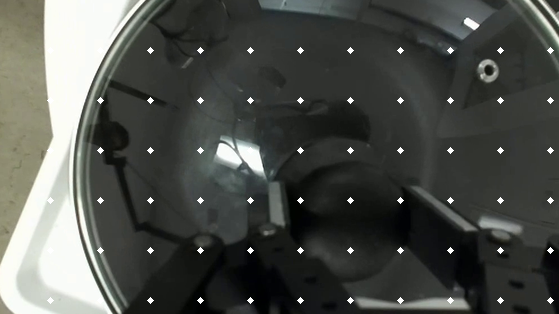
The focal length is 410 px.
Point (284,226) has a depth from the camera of 13.1 centimeters.
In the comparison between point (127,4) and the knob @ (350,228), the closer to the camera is the knob @ (350,228).
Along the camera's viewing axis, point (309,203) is 14.6 centimeters out.
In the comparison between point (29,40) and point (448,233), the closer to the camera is point (448,233).
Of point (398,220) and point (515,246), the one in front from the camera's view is point (515,246).
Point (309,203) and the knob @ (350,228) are 1.6 centimeters apart.
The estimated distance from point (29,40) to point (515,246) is 110.3 centimeters.
